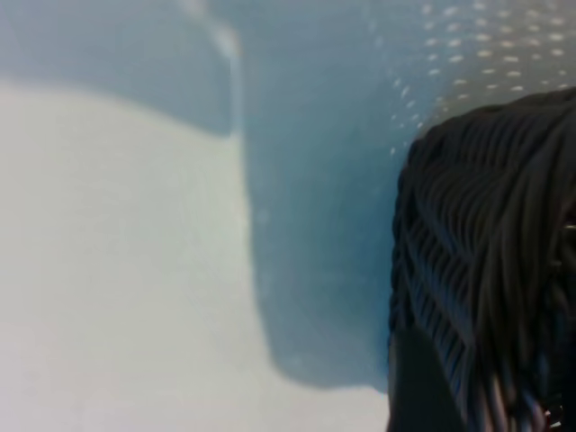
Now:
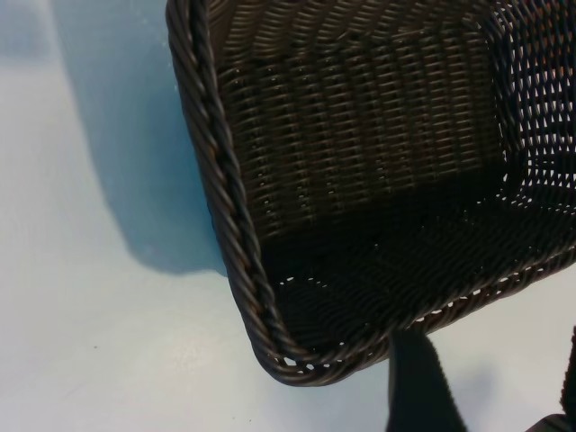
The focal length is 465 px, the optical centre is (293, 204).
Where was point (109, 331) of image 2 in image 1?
out of view
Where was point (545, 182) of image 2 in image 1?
out of view
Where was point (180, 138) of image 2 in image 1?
[343, 255]
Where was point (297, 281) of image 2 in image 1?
out of view
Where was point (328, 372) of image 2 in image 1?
out of view
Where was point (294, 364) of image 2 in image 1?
out of view
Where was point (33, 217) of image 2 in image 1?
[122, 352]
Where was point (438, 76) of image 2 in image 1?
out of view
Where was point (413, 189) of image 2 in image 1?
out of view
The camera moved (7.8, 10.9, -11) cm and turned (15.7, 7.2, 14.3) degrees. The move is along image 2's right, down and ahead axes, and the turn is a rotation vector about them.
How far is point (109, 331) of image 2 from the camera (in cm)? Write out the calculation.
In image 1: out of view, so can't triangulate
Depth by eye ≈ 28.1 cm
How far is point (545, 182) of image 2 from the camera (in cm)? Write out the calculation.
In image 1: out of view, so can't triangulate
Depth by eye ≈ 35.8 cm
